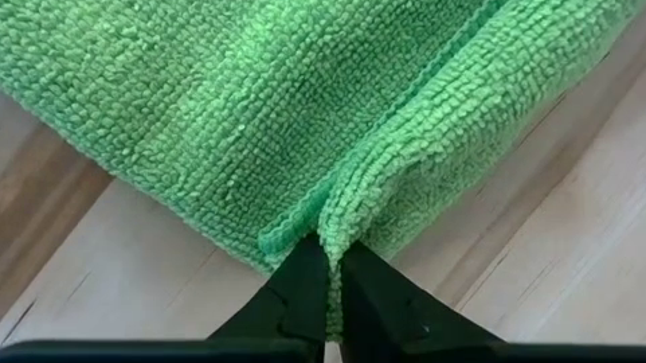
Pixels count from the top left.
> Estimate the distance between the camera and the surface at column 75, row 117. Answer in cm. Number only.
9.4
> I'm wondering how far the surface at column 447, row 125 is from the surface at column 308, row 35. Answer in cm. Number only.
3.8
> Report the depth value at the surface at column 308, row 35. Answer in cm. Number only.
10.1
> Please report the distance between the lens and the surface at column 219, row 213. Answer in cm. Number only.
10.6
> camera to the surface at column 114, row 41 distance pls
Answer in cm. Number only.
9.6
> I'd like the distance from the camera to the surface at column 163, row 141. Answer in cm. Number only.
10.0
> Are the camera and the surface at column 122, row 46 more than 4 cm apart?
yes
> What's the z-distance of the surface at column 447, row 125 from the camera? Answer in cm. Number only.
10.0
